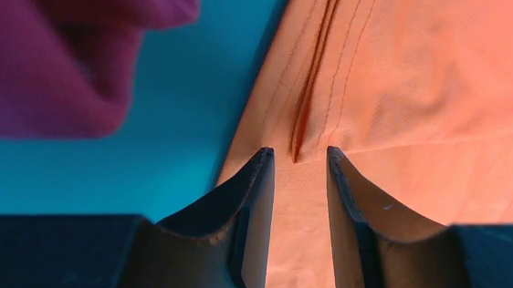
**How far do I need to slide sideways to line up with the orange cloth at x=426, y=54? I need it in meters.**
Right by 0.06 meters

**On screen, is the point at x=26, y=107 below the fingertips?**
No

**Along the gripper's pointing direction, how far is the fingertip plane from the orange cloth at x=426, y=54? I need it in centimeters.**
Approx. 5 centimeters

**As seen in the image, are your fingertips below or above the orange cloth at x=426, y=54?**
Below

